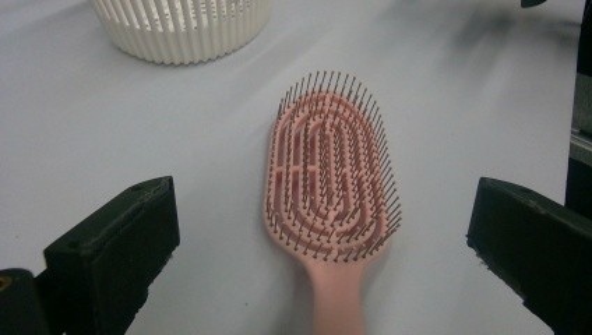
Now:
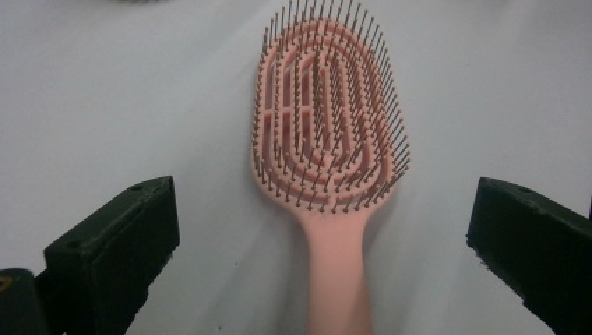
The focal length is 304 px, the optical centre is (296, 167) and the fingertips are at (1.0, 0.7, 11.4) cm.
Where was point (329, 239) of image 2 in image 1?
[331, 284]
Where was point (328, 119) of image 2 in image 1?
[332, 178]
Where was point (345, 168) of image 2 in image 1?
[346, 222]
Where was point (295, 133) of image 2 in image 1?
[303, 189]
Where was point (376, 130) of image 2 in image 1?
[372, 190]
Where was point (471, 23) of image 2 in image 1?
[454, 100]
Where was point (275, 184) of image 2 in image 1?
[286, 235]
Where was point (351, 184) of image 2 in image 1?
[350, 237]
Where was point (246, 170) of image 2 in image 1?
[258, 220]
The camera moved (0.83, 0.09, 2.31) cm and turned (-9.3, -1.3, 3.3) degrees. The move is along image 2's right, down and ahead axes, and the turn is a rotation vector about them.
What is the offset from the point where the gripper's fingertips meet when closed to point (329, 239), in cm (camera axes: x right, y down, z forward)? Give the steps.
In image 1: (331, 284)
Lens distortion: small
With the camera's turn undone = (331, 284) rotated by (9.3, 1.3, -3.3) degrees = (341, 228)
Disparity in x = 341 − 329 = 12 px
Pixels from centre = 341 − 296 = 45 px
Depth = (focal length × move right − pixels from centre × move ahead) / disparity = (304 × 0.83 − 45 × 2.31) / 12 = (252.32 − 103.95) / 12 = 148.37 / 12 = 12.4 cm
Right of the camera = (x − centre x) × depth / focal length = (329 − 296) × 12.4 / 304 = 1.3 cm
Down from the camera = (y − centre y) × depth / focal length = (239 − 167) × 12.4 / 304 = 2.9 cm
From the fingertips = (right, down, depth) − fingertips = (1.3, 2.9, 12.4) − (1.0, 0.7, 11.4) = (0.3, 2.2, 1.0) cm
Would the fingertips close on that exact spot? no
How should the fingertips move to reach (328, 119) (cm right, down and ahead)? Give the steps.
In image 1: (332, 178)
Lens distortion: small
With the camera's turn undone = (332, 178) rotated by (9.3, 1.3, -3.3) degrees = (338, 126)
Disparity in x = 338 − 328 = 10 px
Pixels from centre = 338 − 296 = 42 px
Depth = (focal length × move right − pixels from centre × move ahead) / disparity = (304 × 0.83 − 42 × 2.31) / 10 = (252.32 − 97.02) / 10 = 155.3 / 10 = 15.5 cm
Right of the camera = (x − centre x) × depth / focal length = (328 − 296) × 15.5 / 304 = 1.6 cm
Down from the camera = (y − centre y) × depth / focal length = (119 − 167) × 15.5 / 304 = -2.4 cm
From the fingertips = (right, down, depth) − fingertips = (1.6, -2.4, 15.5) − (1.0, 0.7, 11.4) = (0.6, -3.1, 4.1) cm
Would the fingertips close on that exact spot? no
